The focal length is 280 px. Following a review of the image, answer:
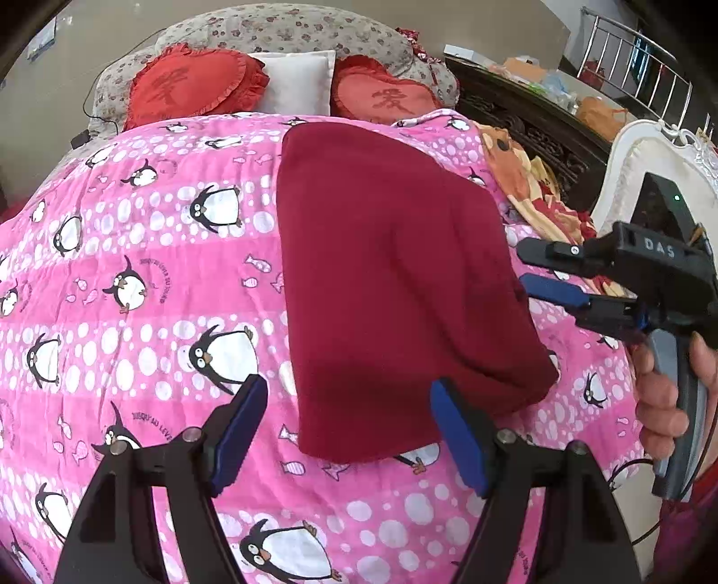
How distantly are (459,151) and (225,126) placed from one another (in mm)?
421

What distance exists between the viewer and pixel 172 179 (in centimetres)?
22.1

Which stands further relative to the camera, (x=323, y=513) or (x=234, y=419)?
(x=323, y=513)

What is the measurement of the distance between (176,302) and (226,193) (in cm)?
11.2

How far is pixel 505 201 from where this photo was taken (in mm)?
433

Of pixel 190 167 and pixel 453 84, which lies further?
pixel 453 84

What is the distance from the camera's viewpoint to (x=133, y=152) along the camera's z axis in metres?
0.23

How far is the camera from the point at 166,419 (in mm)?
143

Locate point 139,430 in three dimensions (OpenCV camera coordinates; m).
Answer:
(-0.139, 0.083, 0.132)

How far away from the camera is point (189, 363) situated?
0.17 metres

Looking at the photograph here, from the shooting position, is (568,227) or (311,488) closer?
(311,488)

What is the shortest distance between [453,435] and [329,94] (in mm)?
876

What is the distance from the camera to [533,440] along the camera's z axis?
6.92 inches

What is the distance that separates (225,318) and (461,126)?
0.54m

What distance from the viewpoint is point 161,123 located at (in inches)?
11.09

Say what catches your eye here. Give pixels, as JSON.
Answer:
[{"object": "dark red fleece garment", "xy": [395, 288]}]

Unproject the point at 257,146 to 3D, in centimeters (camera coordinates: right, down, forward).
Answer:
(-10.1, -18.3, 26.3)

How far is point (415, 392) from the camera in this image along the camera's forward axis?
5.62 inches
